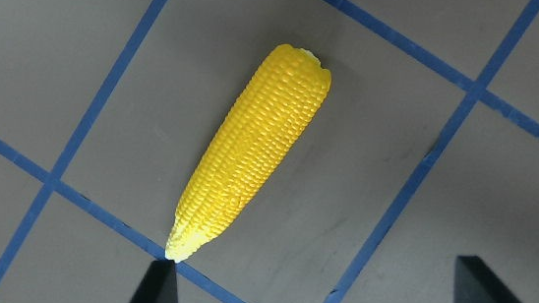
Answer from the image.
(1) Along the gripper's pointing direction, would the corn seen at (285, 92) lie beyond a 40cm advance? Reply YES or NO.
Solution: NO
(2) pointing at the corn seen at (285, 92): required horizontal and vertical move
Measure in centimetres. Answer in a sentence.
Solution: Jog 0.6cm left and 5.0cm up.
